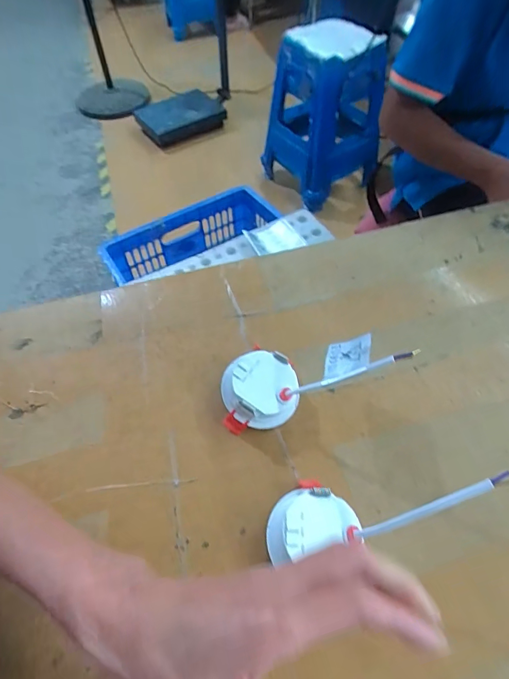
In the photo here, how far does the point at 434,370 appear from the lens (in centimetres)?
40.4

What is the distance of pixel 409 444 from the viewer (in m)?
0.36

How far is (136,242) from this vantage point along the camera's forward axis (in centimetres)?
114.0

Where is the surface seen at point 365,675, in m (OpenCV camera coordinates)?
(0.073, 0.223, 0.271)

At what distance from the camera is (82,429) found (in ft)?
1.23

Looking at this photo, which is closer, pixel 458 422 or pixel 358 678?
pixel 358 678

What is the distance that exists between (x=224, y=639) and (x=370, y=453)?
0.22 meters

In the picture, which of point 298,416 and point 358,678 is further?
point 298,416

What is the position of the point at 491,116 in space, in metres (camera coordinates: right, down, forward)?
(0.404, -0.380, 0.697)

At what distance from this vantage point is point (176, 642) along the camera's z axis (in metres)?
0.18

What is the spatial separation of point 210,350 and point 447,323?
25.2 centimetres

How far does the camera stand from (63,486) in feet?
1.12

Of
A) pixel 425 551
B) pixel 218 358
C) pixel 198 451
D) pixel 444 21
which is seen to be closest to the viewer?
pixel 425 551

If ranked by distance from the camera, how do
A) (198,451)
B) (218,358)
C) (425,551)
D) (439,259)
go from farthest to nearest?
(439,259), (218,358), (198,451), (425,551)

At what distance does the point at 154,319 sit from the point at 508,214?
1.527 feet

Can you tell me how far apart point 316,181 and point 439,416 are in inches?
62.63

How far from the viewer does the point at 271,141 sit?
6.214ft

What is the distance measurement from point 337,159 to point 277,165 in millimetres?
363

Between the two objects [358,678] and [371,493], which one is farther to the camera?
[371,493]

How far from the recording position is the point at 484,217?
20.74 inches

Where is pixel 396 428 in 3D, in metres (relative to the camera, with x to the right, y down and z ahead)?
(0.129, 0.080, 0.368)

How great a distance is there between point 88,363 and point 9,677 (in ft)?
0.81

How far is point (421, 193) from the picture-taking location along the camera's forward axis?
823mm
